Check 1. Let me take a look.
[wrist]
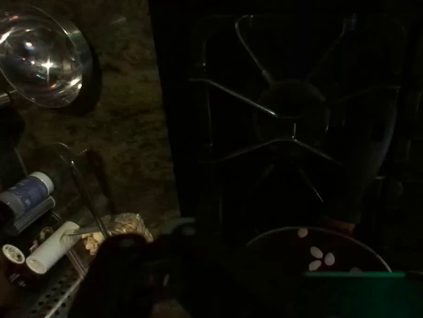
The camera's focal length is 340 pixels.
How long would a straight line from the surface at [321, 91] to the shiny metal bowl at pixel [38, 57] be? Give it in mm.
~353 mm

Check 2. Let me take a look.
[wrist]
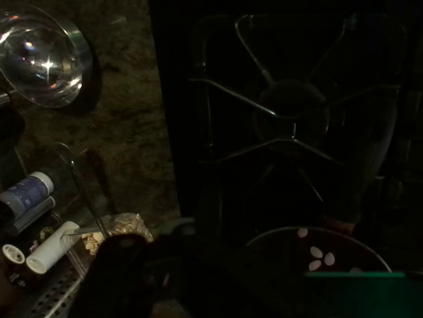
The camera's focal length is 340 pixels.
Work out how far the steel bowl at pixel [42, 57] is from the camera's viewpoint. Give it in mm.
~460 mm

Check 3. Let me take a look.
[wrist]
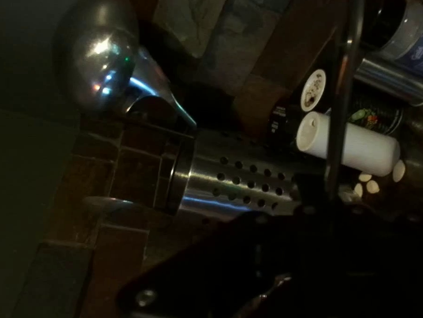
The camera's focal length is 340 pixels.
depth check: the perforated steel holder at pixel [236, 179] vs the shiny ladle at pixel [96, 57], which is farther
the perforated steel holder

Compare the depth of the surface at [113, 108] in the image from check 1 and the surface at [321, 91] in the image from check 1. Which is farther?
the surface at [113, 108] in the image from check 1

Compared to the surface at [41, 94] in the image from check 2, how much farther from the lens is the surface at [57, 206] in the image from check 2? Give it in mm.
~188 mm

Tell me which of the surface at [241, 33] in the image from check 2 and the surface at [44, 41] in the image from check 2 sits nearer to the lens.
the surface at [241, 33] in the image from check 2

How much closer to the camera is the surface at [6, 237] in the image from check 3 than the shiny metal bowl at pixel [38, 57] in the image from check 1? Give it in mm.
120 mm

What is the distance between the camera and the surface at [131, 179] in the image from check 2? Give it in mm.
~561 mm

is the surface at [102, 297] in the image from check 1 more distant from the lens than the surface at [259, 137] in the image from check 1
nope

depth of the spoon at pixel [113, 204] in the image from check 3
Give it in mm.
~306 mm

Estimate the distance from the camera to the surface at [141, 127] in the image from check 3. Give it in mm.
~418 mm

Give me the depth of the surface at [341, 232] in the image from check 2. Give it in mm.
~359 mm

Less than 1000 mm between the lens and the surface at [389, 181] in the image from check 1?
yep

